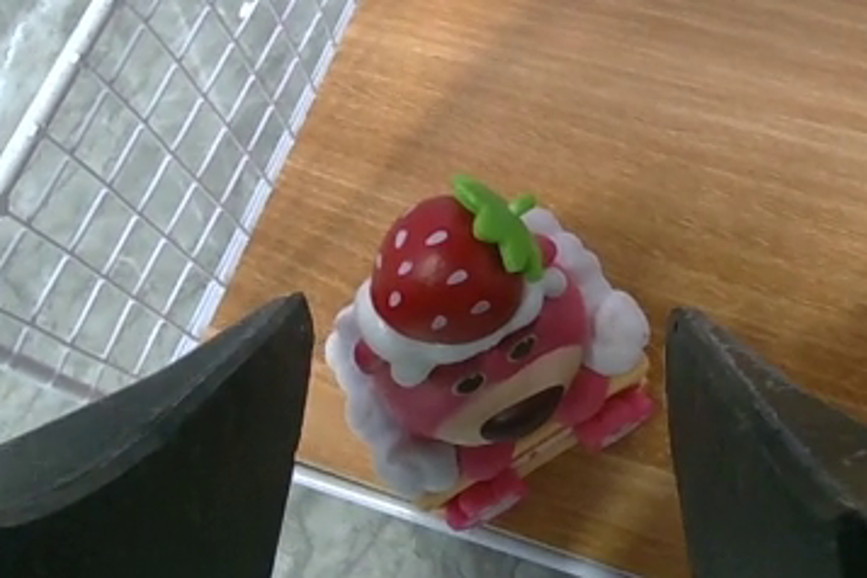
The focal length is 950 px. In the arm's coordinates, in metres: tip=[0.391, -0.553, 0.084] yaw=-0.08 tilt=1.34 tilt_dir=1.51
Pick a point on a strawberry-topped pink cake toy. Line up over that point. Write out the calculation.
Strawberry-topped pink cake toy: at (486, 353)
Going straight down, the gripper lands at: (485, 328)
Error right in the image ~ 0.001 m
Error up in the image ~ -0.006 m
Image right, in the arm's axes = (cos(yaw), sin(yaw)) = (cos(-0.08), sin(-0.08)) = (0.997, -0.080)
Image up, in the arm's axes = (-sin(yaw), cos(yaw)) = (0.080, 0.997)
Move = error right * image right + error up * image up = 0.001 * (0.997, -0.080) + (-0.006) * (0.080, 0.997) = (0.001, -0.006) m
New position = tip + move = (0.391, -0.553) + (0.001, -0.006) = (0.392, -0.559) m
Distance to move = sqrt(0.001**2 + (-0.006)**2) = 0.006 m
Lined up to begin with (within 0.02 m)? 0.006 < 0.02, so yes
